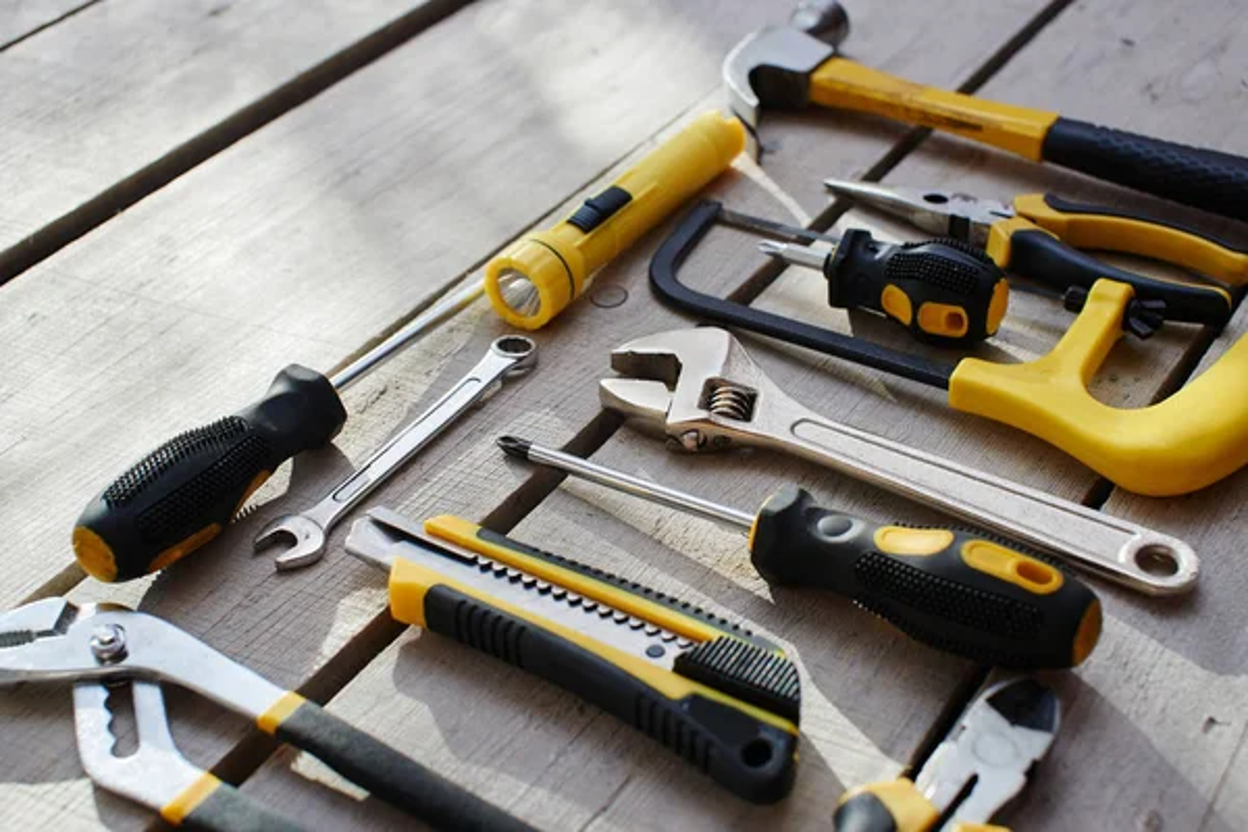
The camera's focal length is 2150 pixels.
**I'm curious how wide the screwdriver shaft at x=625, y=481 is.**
5 millimeters

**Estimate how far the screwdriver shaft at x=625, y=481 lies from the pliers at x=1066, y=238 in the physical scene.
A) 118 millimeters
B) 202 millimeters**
B

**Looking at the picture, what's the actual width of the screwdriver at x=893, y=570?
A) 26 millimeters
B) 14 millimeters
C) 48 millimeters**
A

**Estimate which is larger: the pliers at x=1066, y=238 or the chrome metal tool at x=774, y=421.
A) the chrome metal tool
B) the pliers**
A

